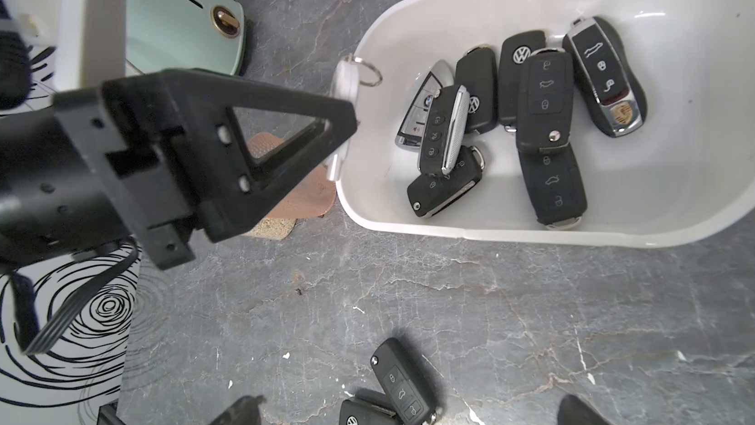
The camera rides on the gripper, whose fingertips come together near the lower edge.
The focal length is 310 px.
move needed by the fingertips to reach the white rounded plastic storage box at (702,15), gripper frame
right: 163 mm / up: 111 mm / forward: 143 mm
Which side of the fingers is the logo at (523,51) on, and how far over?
right: 81 mm
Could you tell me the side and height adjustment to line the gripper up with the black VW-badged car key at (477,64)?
right: 52 mm / up: 88 mm
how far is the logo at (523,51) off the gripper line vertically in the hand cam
up: 96 mm
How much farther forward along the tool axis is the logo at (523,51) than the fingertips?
approximately 193 mm
